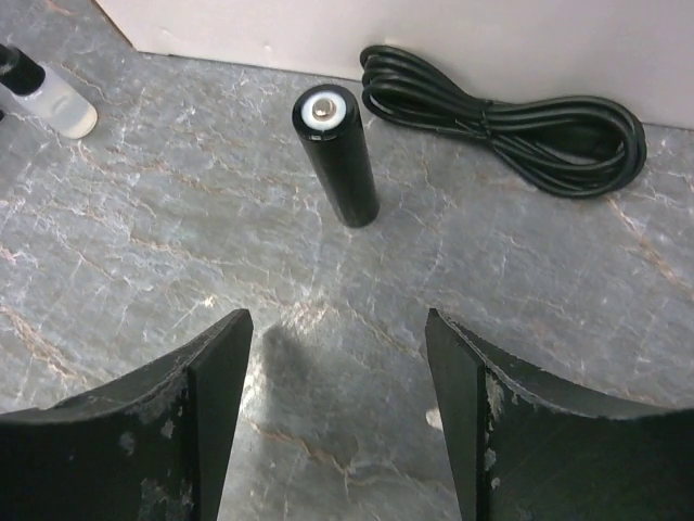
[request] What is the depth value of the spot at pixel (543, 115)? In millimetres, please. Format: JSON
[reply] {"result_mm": 153}
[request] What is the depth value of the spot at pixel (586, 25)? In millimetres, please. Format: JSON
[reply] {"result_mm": 133}
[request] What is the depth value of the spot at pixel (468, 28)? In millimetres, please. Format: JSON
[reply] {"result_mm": 147}
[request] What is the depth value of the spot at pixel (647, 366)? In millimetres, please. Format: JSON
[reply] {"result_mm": 139}
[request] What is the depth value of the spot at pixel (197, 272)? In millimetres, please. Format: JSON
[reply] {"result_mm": 177}
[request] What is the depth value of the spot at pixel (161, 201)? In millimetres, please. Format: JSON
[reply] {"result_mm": 191}
